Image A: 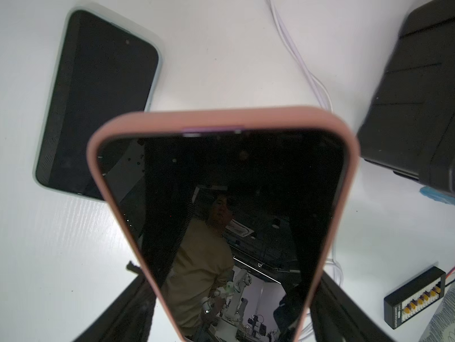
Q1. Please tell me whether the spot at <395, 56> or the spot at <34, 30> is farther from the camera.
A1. spot at <395, 56>

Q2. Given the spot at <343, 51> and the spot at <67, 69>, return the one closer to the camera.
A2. spot at <67, 69>

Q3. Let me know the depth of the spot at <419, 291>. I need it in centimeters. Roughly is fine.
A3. 36

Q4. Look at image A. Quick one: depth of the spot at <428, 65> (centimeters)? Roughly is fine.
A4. 20

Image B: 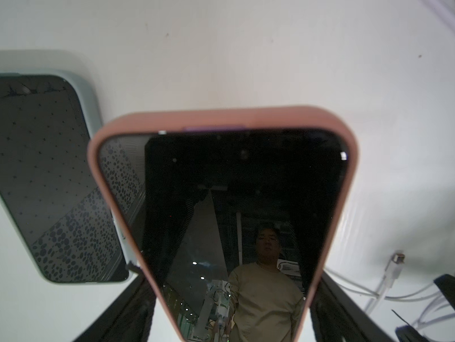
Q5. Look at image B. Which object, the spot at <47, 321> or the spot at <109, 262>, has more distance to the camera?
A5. spot at <47, 321>

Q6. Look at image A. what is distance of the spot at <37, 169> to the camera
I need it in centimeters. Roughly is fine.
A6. 18

